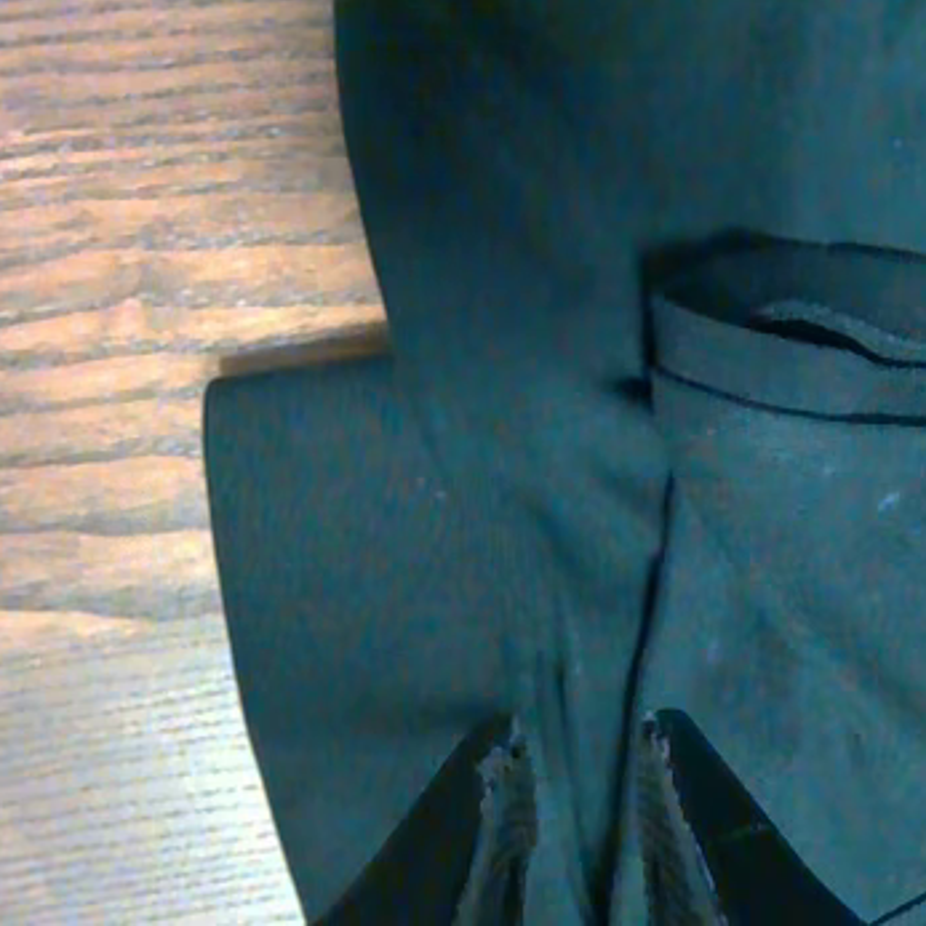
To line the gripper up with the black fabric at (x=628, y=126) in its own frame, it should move 10 mm right and 52 mm up.
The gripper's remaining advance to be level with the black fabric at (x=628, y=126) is 129 mm.
